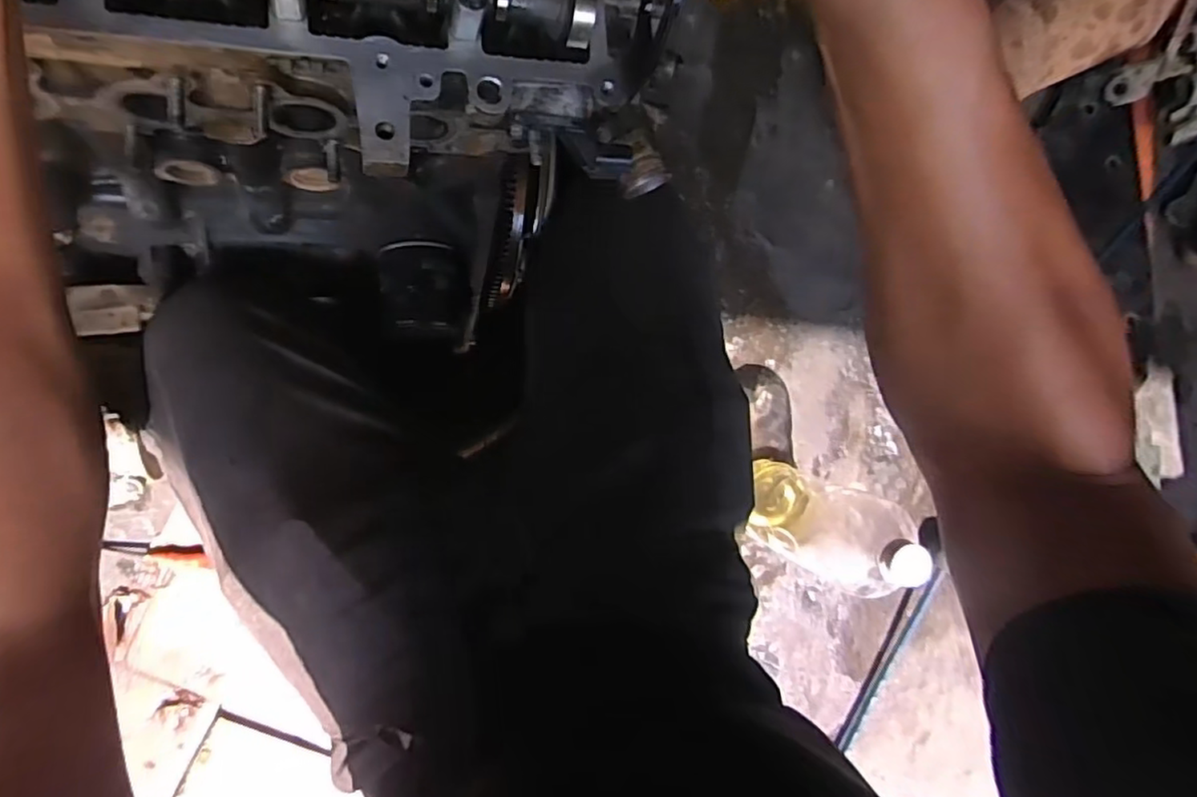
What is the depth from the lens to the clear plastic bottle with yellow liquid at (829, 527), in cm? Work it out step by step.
Edges: (753, 504), (933, 571)
True span across the view ≈ 23.1 cm
Span in the image = √((933 − 753)² + (571 − 504)²) = 192 px
Focal length ≈ 620 px
Depth = focal length × true span ÷ span in the image = 620 × 23.1 ÷ 192 = 74.6 cm
